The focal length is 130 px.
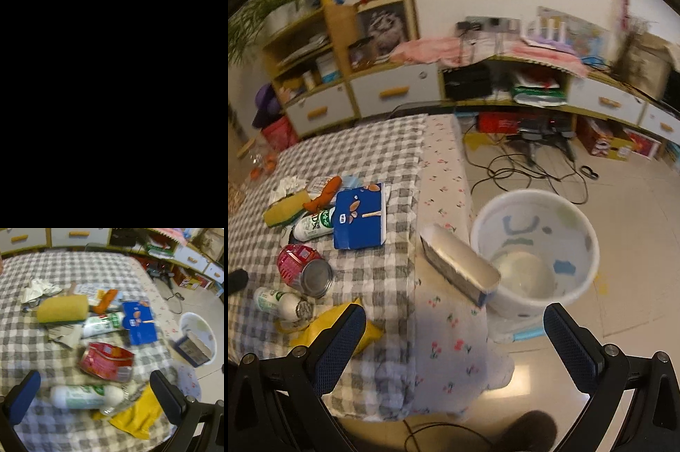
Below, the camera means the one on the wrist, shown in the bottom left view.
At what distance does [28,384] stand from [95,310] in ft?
0.589

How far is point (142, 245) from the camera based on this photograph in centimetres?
80.5

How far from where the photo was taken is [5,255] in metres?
0.543

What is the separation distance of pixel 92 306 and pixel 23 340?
151 millimetres

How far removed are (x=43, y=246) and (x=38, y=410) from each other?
89.3 cm

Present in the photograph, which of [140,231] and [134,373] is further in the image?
[140,231]

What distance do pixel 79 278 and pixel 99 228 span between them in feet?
1.823

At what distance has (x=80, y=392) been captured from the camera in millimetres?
169

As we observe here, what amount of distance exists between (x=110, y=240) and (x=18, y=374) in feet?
2.908

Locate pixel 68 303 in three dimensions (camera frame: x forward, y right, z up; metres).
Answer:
(0.201, -0.071, 0.061)

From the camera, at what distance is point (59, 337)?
0.213 m

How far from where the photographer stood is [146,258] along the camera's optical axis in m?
0.902

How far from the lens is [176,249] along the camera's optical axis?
0.756m

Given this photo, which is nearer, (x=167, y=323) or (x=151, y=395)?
(x=151, y=395)

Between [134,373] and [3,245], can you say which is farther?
[3,245]

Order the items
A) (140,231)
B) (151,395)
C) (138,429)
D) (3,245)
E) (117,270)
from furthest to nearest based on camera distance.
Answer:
(140,231) → (3,245) → (117,270) → (151,395) → (138,429)

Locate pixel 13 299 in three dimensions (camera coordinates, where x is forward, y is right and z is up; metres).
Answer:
(0.245, -0.241, 0.102)

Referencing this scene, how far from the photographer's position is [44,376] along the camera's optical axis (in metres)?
0.197

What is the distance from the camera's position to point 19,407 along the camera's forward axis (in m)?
0.061

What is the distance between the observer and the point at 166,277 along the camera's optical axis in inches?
37.04

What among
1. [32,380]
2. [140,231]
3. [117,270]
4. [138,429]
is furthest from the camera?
[140,231]

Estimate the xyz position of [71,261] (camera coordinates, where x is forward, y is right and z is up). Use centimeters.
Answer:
(36.0, -12.7, 26.2)

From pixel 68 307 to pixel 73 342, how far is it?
0.196 ft
